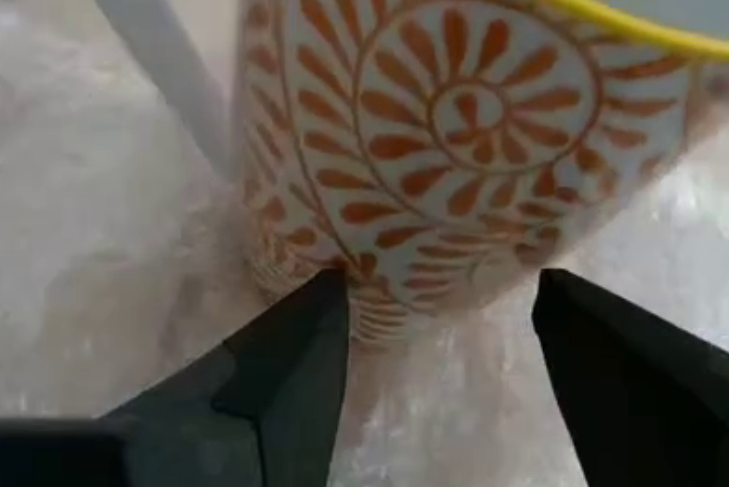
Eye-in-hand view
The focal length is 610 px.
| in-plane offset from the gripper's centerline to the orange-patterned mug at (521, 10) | 0.3 centimetres right, 5.2 centimetres up. |
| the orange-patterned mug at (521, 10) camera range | 6.2 centimetres. |
